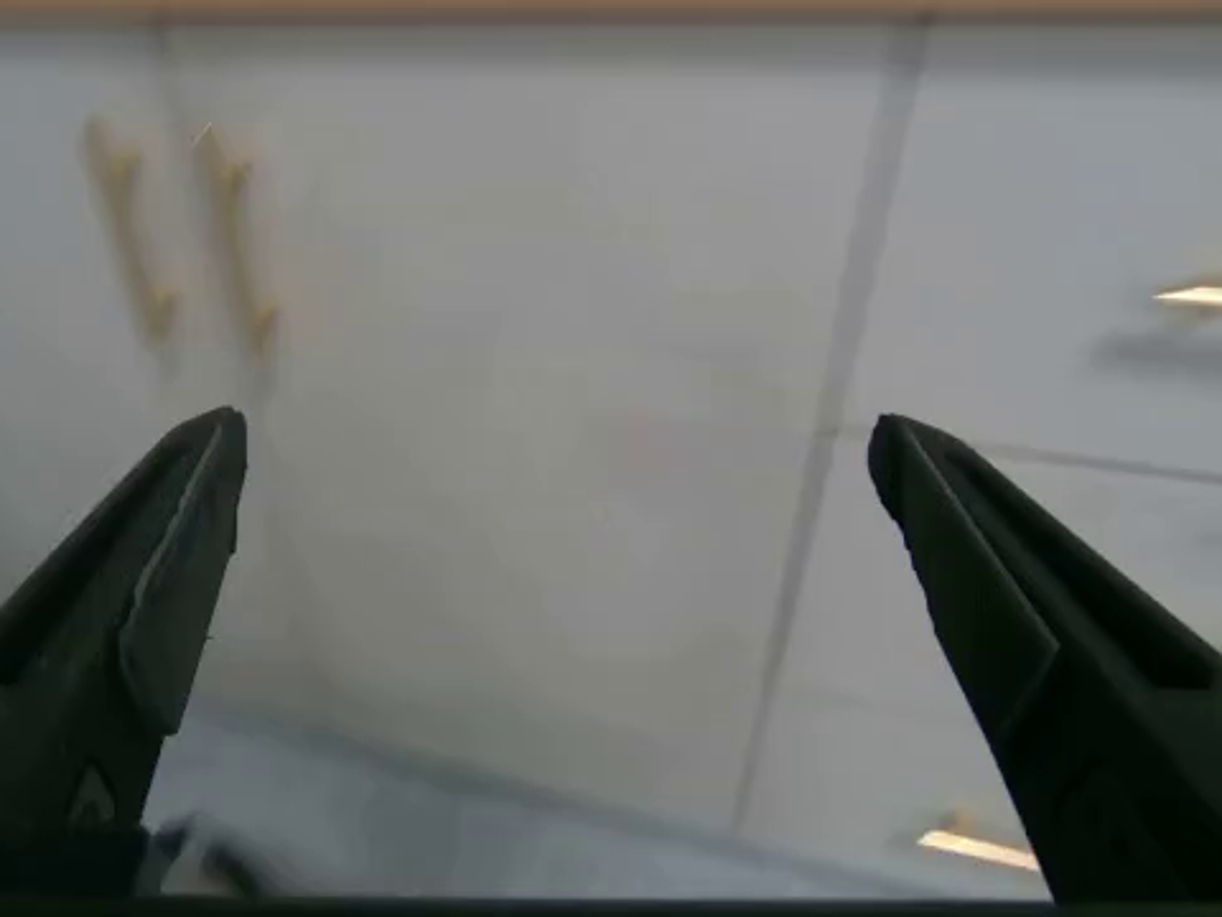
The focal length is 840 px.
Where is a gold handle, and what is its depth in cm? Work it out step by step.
Pixel: (113, 161)
Edge pixels: (100, 117), (167, 323)
Apparent span = sqrt((167 - 100)^2 + (323 - 117)^2) = 217 px
True span ≈ 14.4 cm
Depth = focal length * true span / apparent span = 840 * 14.4 / 217 = 55.7 cm
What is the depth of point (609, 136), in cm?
44.1
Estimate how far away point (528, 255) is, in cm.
49.9
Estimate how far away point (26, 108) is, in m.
0.516
